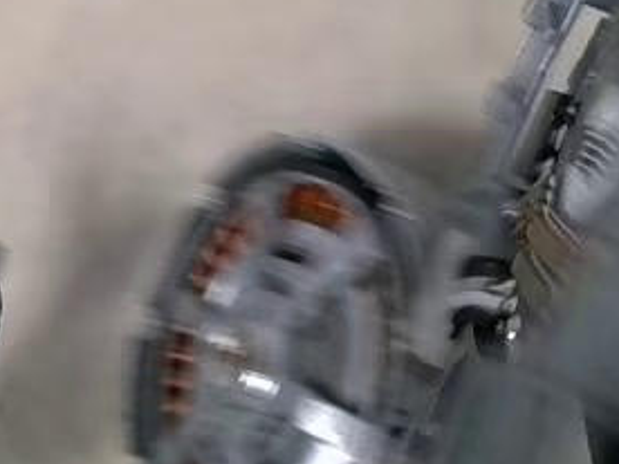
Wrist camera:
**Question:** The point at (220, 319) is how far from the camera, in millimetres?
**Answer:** 177 mm

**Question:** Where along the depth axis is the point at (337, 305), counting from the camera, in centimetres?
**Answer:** 14.9 cm

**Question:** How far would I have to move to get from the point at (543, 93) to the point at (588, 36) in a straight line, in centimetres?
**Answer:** 1.0 cm

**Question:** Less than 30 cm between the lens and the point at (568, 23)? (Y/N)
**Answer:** Y

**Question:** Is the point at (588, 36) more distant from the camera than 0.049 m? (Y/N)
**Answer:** Y

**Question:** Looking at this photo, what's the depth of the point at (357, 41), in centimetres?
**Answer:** 20.9 cm

